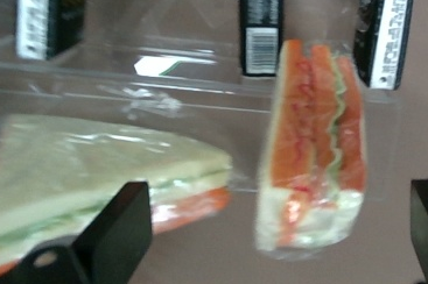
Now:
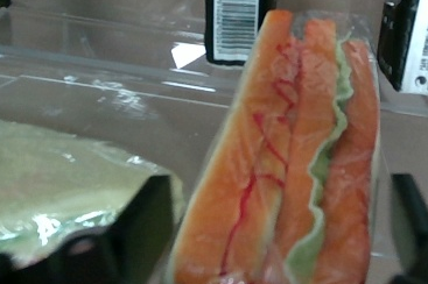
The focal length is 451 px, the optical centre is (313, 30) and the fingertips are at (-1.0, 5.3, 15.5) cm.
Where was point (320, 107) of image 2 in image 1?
[328, 98]
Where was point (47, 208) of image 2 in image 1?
[160, 172]
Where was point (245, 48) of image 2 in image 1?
[268, 64]
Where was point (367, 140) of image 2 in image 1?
[356, 114]
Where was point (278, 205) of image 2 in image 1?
[315, 149]
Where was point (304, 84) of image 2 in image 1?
[317, 85]
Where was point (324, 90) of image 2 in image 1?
[329, 88]
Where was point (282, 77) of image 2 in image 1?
[303, 82]
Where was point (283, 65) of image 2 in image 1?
[302, 75]
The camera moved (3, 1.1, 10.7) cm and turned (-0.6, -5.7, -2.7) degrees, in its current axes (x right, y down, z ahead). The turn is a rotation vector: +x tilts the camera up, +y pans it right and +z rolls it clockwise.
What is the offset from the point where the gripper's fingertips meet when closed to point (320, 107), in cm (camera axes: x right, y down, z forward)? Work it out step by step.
In image 1: (328, 98)
Lens distortion: small
Corrected for the turn = (328, 98) rotated by (0.6, 5.7, 2.7) degrees = (370, 95)
Shift in x = 370 - 320 = 50 px
Pixels from centre = 370 - 313 = 57 px
Depth = (focal length * move right - pixels from centre * move ahead) / shift = (451 * 3 - 57 * 10.7) / 50 = (1353 - 609.9) / 50 = 743.1 / 50 = 14.9 cm
Right of the camera = (x - centre x) * depth / focal length = (320 - 313) * 14.9 / 451 = 0.2 cm
Down from the camera = (y - centre y) * depth / focal length = (107 - 30) * 14.9 / 451 = 2.5 cm
From the fingertips = (right, down, depth) - fingertips = (0.2, 2.5, 14.9) - (-1.0, 5.3, 15.5) = (1.2, -2.8, -0.6) cm
Would the fingertips close on that exact spot? no
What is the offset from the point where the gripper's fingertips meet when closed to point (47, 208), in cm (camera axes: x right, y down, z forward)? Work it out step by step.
In image 1: (160, 172)
Lens distortion: small
Corrected for the turn = (160, 172) rotated by (0.6, 5.7, 2.7) degrees = (203, 157)
Shift in x = 203 - 47 = 156 px
Pixels from centre = 203 - 313 = -110 px
Depth = (focal length * move right - pixels from centre * move ahead) / shift = (451 * 3 - (-110) * 10.7) / 156 = (1353 - (-1177)) / 156 = 2530 / 156 = 16.2 cm
Right of the camera: about -9.7 cm
Down from the camera: about 6.5 cm
From the fingertips = (right, down, depth) - fingertips = (-9.7, 6.5, 16.2) - (-1.0, 5.3, 15.5) = (-8.7, 1.2, 0.7) cm
Would the fingertips close on that exact spot? no
